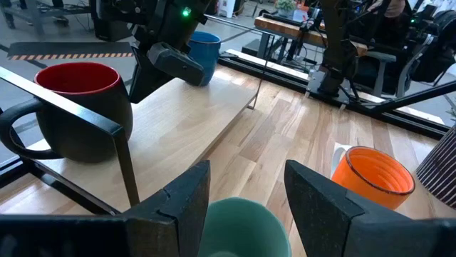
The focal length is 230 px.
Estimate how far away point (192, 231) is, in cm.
7.3
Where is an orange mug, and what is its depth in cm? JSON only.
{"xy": [372, 184], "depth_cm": 27.5}
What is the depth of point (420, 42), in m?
1.331
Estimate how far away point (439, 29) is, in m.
1.309
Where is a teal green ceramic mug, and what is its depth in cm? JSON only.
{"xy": [244, 233], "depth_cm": 24.0}
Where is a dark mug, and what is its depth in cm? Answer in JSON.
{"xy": [87, 82], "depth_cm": 30.0}
